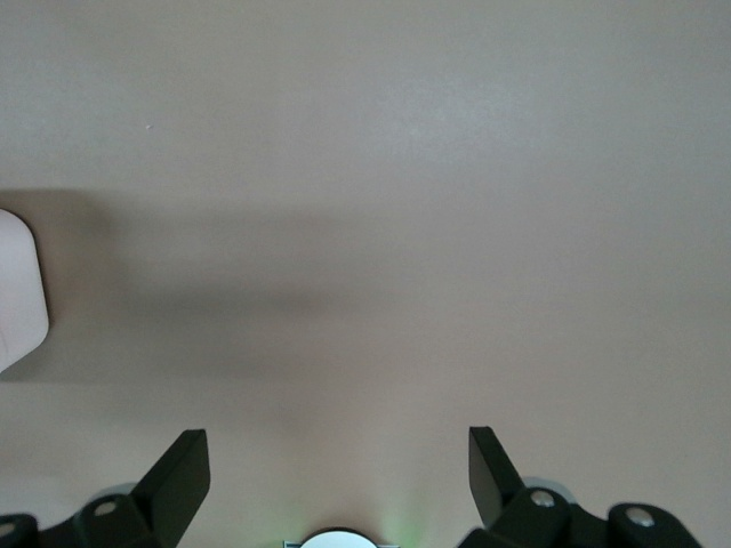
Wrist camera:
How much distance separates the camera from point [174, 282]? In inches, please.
23.1

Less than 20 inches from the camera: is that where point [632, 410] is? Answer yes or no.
no

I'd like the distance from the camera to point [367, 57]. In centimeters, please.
51.2

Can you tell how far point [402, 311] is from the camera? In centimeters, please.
59.4

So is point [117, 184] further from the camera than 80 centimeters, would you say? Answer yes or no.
no

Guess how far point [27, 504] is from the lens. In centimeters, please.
68.3

